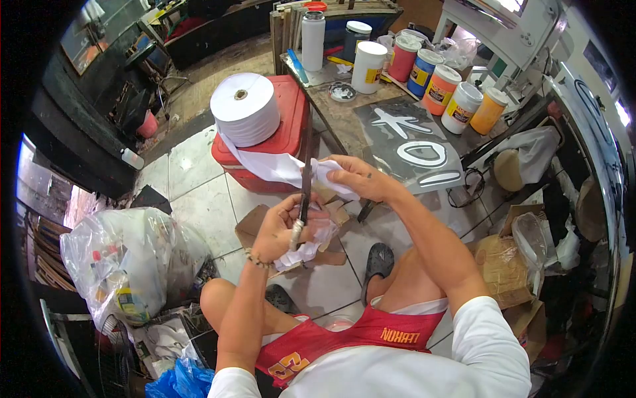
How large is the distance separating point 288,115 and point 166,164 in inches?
35.83

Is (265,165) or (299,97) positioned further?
(299,97)

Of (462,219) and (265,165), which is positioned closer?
(265,165)

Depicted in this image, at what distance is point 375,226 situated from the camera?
848 millimetres

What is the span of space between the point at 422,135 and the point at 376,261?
0.491 meters

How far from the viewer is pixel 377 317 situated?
17.40 inches

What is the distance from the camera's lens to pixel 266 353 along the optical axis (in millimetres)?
358

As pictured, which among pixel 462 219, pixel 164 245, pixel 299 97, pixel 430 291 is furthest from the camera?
pixel 462 219

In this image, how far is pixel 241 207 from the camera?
2.867ft

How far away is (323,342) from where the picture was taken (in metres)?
0.427

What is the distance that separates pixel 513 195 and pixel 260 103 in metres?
1.256

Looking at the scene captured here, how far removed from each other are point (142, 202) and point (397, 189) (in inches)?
54.56

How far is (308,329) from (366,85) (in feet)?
2.472

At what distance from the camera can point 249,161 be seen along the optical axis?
56.8 cm

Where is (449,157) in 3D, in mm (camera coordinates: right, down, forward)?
(364, -128, 530)

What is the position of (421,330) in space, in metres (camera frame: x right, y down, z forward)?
(0.211, 0.299, 0.364)

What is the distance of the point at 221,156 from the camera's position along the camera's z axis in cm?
62.4

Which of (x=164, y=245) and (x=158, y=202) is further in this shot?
(x=158, y=202)

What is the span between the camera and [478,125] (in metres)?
0.538

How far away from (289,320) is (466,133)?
0.793 metres

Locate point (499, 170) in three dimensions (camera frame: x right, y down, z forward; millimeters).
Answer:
(887, -153, 782)

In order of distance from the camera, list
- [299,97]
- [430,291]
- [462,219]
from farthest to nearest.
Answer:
1. [462,219]
2. [299,97]
3. [430,291]

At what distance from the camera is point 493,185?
0.902 meters
